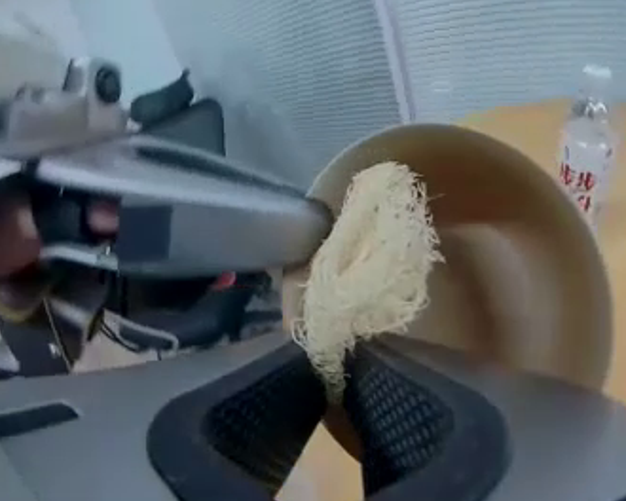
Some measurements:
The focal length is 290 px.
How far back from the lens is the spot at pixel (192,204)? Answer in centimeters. 8.6 cm
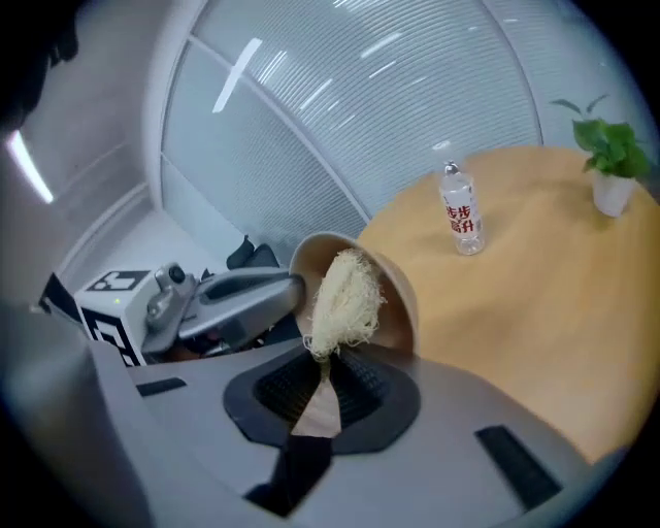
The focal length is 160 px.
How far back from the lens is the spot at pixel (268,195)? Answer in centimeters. 103.3 cm
